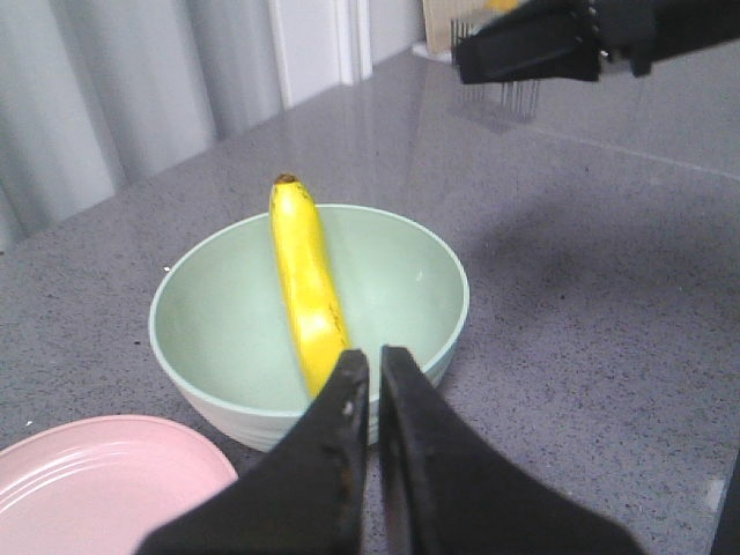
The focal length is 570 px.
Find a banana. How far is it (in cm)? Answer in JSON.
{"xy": [306, 290], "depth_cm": 39.0}
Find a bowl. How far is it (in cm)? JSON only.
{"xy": [207, 335], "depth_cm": 38.9}
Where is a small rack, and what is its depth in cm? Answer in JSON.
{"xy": [496, 103], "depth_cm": 82.5}
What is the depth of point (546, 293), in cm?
49.7
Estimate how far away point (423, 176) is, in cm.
66.5
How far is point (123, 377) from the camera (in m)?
0.43
